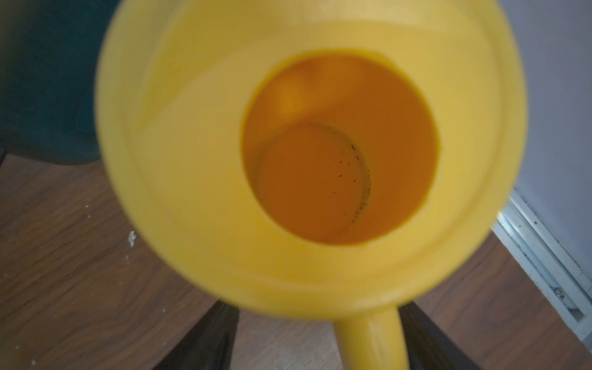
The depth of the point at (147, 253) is 0.16 meters.
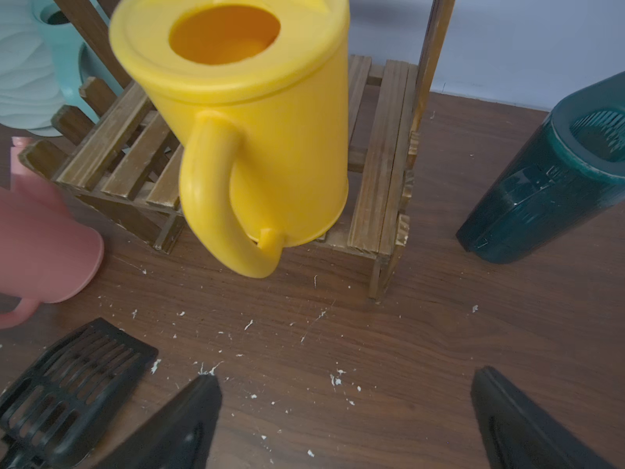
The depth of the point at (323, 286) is 0.33 meters.
